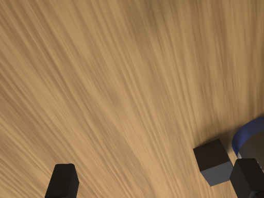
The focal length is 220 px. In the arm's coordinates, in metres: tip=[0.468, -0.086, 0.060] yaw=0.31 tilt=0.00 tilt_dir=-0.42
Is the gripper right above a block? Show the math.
Block: pixel (213, 162)
Where the gripper would land: (145, 95)
Gap right in the image: about 0.060 m
Gap up in the image: about -0.060 m
Image right, in the arm's axes = (cos(yaw), sin(yaw)) = (cos(0.31), sin(0.31)) = (0.952, 0.305)
Image up, in the arm's axes = (-sin(yaw), cos(yaw)) = (-0.305, 0.952)
Move = gap right * image right + gap up * image up = 0.060 * (0.952, 0.305) + (-0.060) * (-0.305, 0.952) = (0.075, -0.039) m
Goal = tip + move = (0.468, -0.086) + (0.075, -0.039) = (0.543, -0.125) m
Length of the move = sqrt(0.075^2 + (-0.039)^2) = 0.085 m
Lined up (within 0.02 m)? 0.085 >= 0.02, so no
